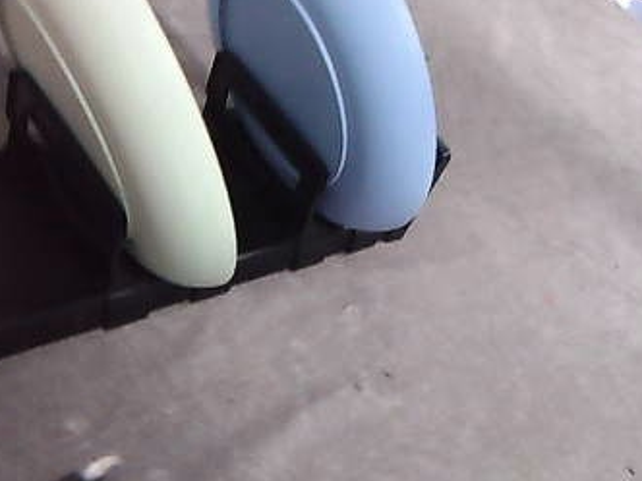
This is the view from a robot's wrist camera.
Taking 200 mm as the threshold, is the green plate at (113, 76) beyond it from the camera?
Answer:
Yes
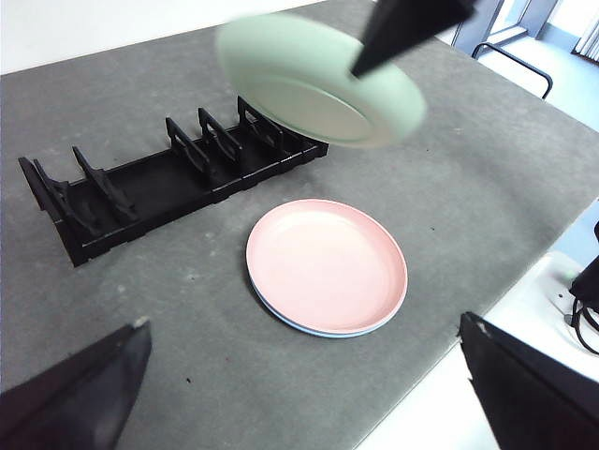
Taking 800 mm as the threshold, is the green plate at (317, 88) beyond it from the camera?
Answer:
No
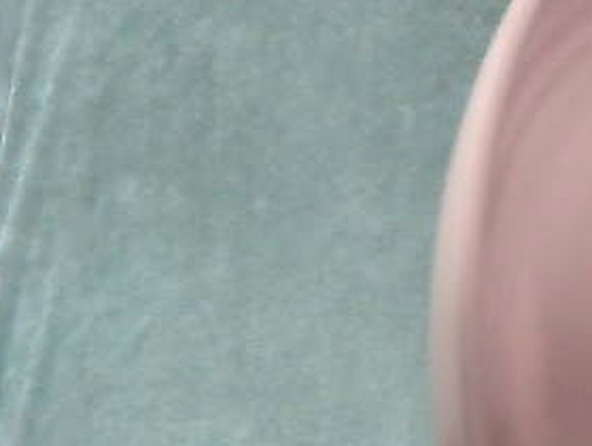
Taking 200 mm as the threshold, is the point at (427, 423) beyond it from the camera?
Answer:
Yes
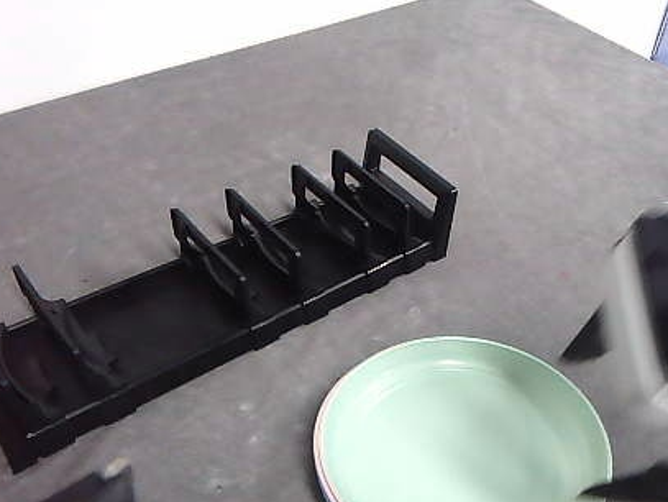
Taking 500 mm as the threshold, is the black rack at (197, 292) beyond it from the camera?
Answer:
Yes
